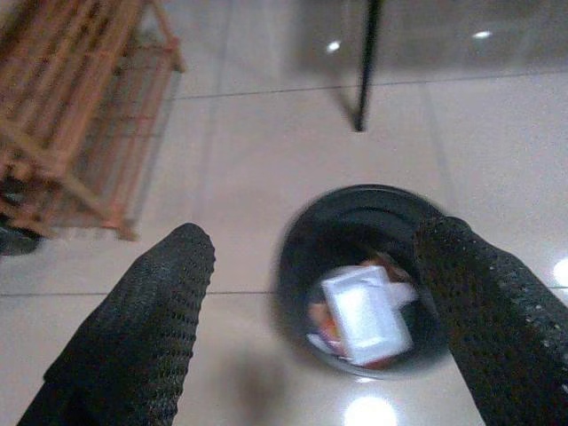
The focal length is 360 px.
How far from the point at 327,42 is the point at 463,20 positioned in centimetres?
40.2

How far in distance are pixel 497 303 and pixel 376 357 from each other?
1.804 feet

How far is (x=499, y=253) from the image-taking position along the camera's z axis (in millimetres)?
73

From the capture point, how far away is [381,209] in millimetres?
561

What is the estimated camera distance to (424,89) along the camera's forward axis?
92.7cm

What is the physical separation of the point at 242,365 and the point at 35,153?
19.39 inches

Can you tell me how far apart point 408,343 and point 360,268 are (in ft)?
0.469

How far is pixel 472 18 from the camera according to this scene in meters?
1.040

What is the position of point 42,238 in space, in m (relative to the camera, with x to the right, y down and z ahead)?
(-0.567, 0.061, 0.836)

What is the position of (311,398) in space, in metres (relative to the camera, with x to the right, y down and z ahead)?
(0.046, 0.329, 0.636)

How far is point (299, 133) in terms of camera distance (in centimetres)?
88.8

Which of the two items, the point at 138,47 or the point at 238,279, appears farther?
the point at 138,47

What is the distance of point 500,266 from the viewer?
6.9cm

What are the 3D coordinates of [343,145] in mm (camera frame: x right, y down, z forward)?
(136, -160, 862)

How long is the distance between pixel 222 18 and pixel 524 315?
4.145 ft

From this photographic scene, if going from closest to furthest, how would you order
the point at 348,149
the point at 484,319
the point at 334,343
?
the point at 484,319
the point at 334,343
the point at 348,149

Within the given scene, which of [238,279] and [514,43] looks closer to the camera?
[238,279]

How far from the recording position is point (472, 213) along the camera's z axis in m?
0.763

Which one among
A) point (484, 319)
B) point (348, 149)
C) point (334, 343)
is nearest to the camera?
point (484, 319)

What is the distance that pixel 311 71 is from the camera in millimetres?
984

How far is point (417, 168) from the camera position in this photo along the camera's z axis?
0.821m

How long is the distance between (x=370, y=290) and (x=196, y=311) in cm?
56.4

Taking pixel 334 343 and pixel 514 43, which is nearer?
pixel 334 343
